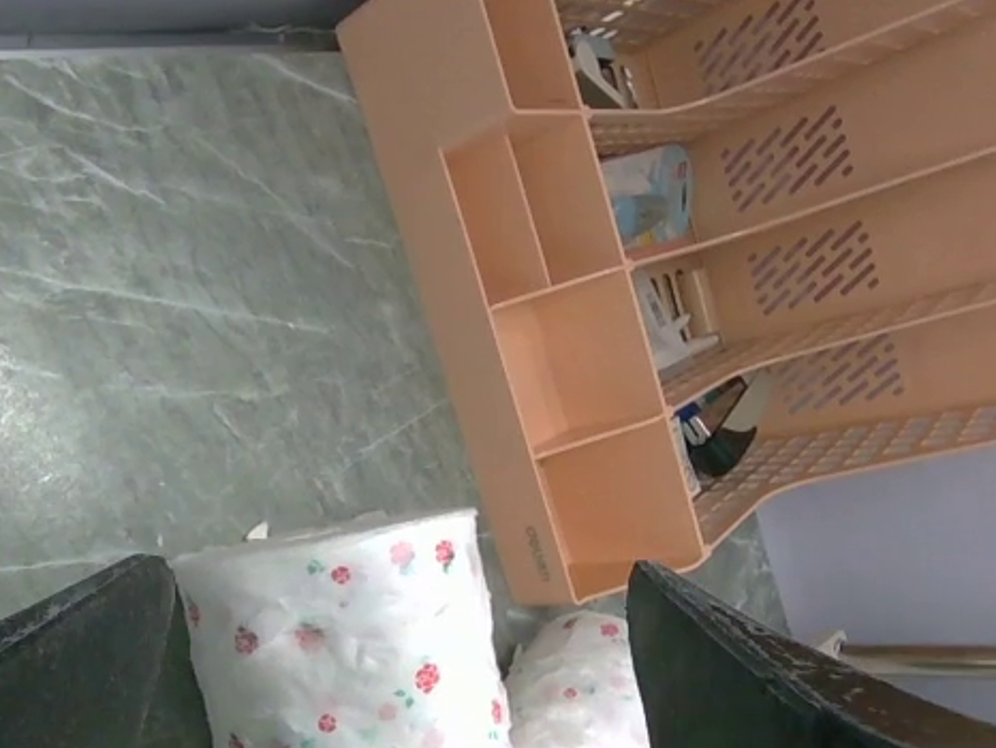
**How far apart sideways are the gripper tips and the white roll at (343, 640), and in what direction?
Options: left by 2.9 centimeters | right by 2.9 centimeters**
left by 2.9 centimeters

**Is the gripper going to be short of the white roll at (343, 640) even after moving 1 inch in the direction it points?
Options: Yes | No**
Yes

